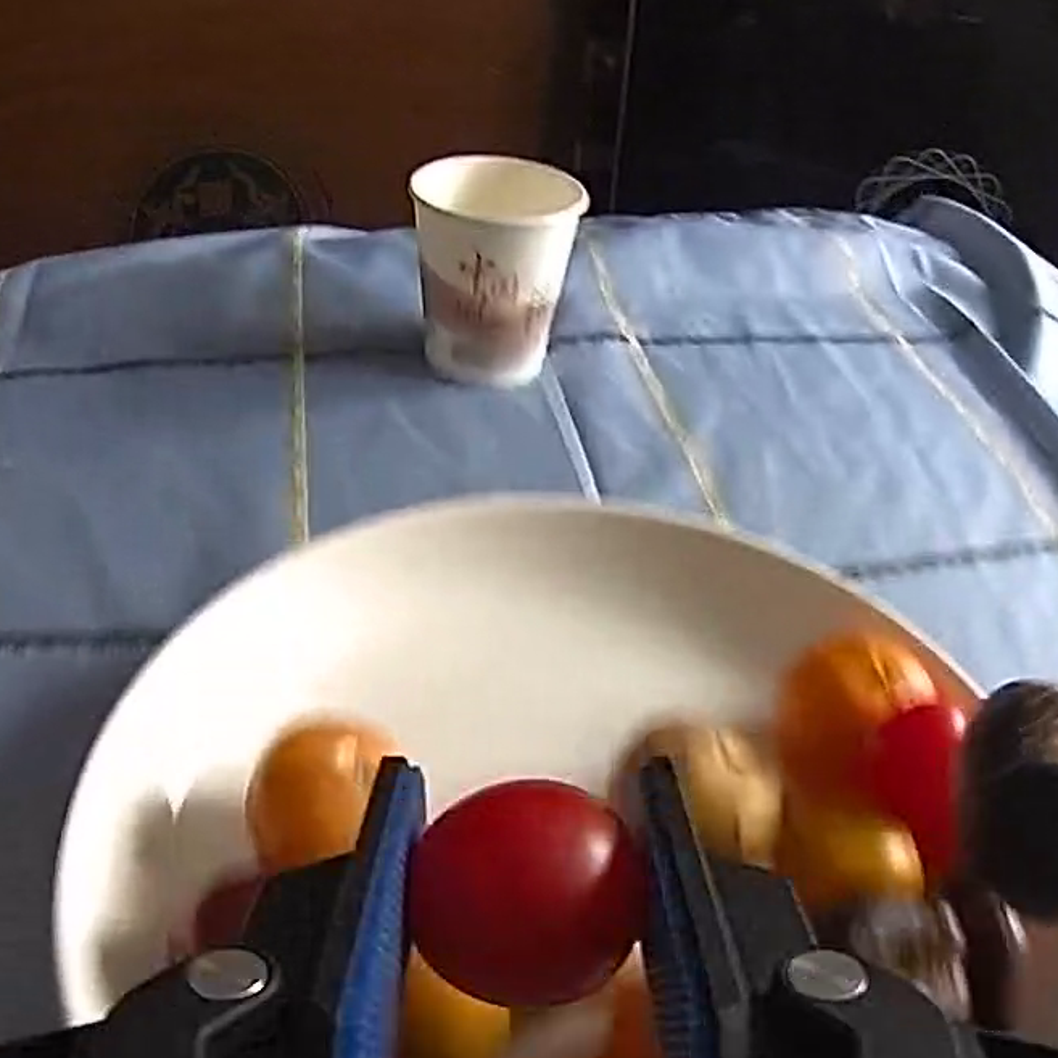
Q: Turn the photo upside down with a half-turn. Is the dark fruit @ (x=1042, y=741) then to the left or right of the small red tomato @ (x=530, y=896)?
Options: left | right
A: left
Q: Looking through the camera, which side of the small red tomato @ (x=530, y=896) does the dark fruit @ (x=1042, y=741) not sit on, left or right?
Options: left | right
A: left
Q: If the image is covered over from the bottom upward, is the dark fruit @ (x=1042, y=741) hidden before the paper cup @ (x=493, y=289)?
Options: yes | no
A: yes
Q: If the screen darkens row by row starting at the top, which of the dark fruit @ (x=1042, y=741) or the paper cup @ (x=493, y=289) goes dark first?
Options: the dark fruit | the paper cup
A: the paper cup
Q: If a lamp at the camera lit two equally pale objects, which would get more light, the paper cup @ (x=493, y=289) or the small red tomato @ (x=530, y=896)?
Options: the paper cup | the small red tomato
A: the small red tomato
